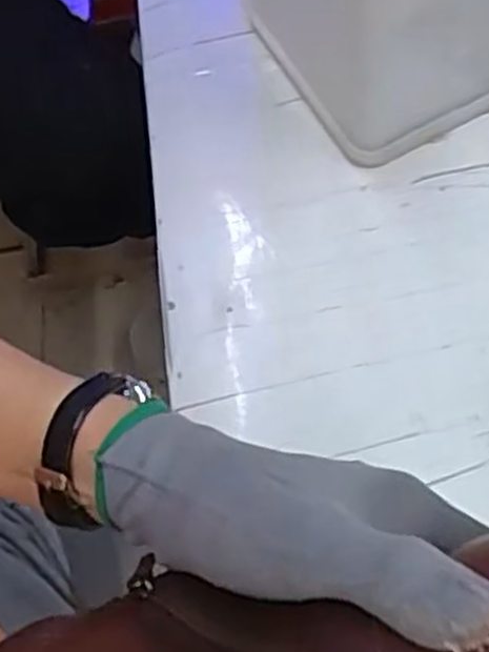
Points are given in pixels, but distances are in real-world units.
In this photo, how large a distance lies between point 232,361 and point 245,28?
9.50 inches

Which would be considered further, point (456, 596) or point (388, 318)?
point (388, 318)

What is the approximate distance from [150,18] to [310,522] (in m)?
0.438

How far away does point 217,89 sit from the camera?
0.540 metres

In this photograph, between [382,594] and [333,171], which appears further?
[333,171]

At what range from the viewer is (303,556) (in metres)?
0.239

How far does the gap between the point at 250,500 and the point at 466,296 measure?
0.789 feet

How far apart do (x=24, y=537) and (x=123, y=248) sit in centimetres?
90.4

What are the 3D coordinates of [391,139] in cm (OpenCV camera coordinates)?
(9.0, -11.4, 48.3)

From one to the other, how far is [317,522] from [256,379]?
21.0 cm

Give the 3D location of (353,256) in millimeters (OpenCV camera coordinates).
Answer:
(64, -41, 474)

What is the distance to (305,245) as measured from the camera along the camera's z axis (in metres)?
0.478

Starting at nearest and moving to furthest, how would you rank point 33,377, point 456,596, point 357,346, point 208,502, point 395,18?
point 456,596 → point 208,502 → point 33,377 → point 395,18 → point 357,346

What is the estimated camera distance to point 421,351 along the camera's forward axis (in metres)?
0.446

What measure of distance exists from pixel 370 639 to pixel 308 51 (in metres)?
0.345

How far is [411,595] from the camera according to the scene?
0.218 m

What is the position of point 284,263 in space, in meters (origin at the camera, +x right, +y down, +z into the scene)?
(0.024, -0.037, 0.475)

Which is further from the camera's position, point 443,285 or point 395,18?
point 443,285

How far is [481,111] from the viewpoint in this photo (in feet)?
1.636

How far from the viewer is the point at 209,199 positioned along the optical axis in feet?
1.648

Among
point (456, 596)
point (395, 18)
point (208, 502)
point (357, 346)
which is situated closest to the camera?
point (456, 596)

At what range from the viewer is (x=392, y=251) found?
472 millimetres

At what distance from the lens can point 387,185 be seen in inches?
19.19
